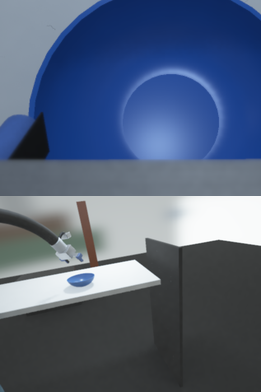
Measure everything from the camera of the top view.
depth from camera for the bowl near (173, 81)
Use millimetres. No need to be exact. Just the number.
259
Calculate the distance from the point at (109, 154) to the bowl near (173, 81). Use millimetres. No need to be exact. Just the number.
62
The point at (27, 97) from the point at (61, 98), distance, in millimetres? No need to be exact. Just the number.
39
